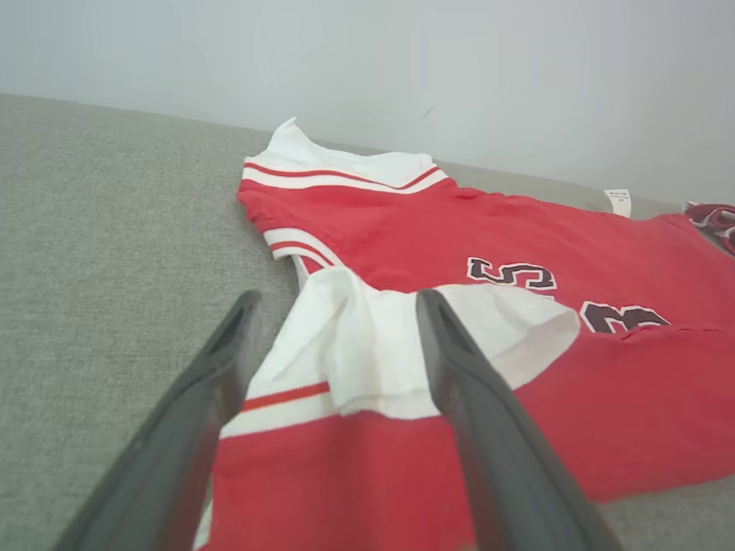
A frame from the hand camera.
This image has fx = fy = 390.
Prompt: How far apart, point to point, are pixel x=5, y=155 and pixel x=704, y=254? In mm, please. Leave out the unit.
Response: 554

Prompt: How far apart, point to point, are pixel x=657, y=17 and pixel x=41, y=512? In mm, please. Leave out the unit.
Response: 763

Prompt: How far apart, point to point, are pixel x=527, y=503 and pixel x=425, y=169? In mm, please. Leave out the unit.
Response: 282

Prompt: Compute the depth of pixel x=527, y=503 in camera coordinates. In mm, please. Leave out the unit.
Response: 60

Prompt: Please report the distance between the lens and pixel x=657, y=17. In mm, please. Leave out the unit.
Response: 520

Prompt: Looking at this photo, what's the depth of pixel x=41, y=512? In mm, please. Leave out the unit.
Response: 110

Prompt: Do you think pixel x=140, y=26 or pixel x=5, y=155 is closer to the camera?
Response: pixel x=5, y=155

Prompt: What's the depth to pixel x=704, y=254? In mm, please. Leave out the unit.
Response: 367

